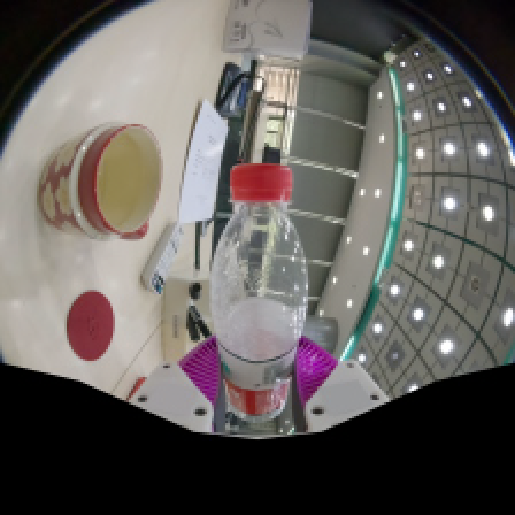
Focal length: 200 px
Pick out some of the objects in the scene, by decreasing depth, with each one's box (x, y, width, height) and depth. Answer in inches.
1. white paper sheet: [179, 101, 49, 122], 16.3 in
2. white remote control: [143, 223, 41, 71], 11.3 in

